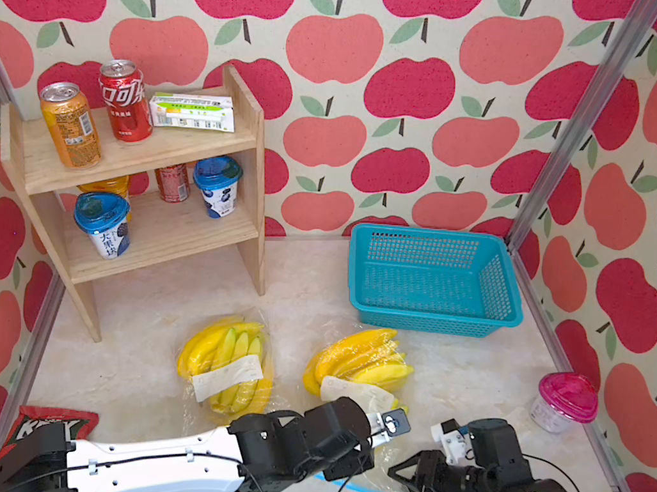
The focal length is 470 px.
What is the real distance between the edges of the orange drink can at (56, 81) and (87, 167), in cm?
12.4
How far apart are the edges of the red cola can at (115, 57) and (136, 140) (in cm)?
12.4
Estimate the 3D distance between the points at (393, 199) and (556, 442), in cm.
64.0
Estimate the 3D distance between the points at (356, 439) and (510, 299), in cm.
62.9
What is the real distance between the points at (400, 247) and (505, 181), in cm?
30.0
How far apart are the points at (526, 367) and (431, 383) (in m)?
0.217
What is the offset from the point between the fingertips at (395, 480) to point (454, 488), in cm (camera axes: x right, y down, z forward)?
6.2, -3.0, -10.2
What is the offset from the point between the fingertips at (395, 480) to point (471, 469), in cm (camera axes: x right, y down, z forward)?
9.0, -5.7, -9.8
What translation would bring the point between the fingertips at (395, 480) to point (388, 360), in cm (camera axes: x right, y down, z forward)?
0.9, -19.6, 7.9
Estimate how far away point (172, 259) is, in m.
0.923
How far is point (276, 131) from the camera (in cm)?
103.6
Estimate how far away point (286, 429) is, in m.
0.572
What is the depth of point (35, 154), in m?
0.759
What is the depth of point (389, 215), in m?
1.223
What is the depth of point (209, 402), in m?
0.900
